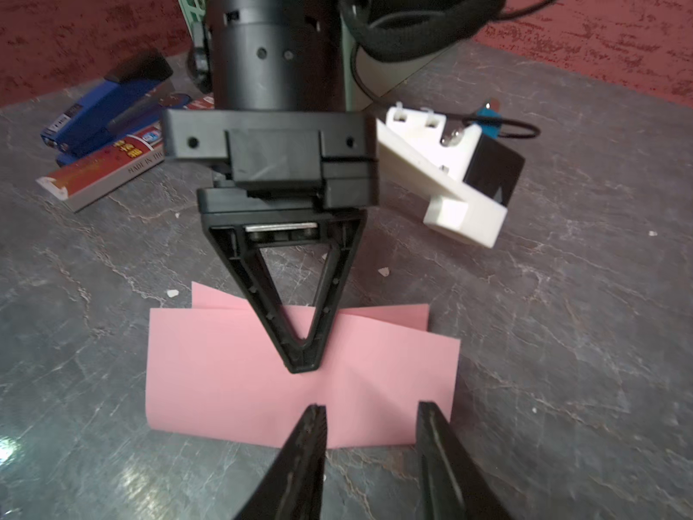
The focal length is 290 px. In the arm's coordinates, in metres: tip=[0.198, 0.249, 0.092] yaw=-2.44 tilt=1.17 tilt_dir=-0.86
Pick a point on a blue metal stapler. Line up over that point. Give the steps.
Blue metal stapler: at (105, 104)
Spot straight below the gripper: (370, 459)
Gap right in the image ≈ -0.274 m
Gap up in the image ≈ 0.279 m
Image right, in the arm's axes = (cos(yaw), sin(yaw)) = (cos(-2.44), sin(-2.44)) = (-0.764, -0.645)
Image up, in the arm's axes = (-sin(yaw), cos(yaw)) = (0.645, -0.764)
Move = gap right × image right + gap up × image up = -0.274 × (-0.764, -0.645) + 0.279 × (0.645, -0.764) = (0.389, -0.036) m
Target = tip + move = (0.198, 0.249) + (0.389, -0.036) = (0.587, 0.213) m
Distance to move = √(0.389² + (-0.036)²) = 0.391 m
Lined up before the move (within 0.02 m)? 0.391 ≥ 0.02, so no
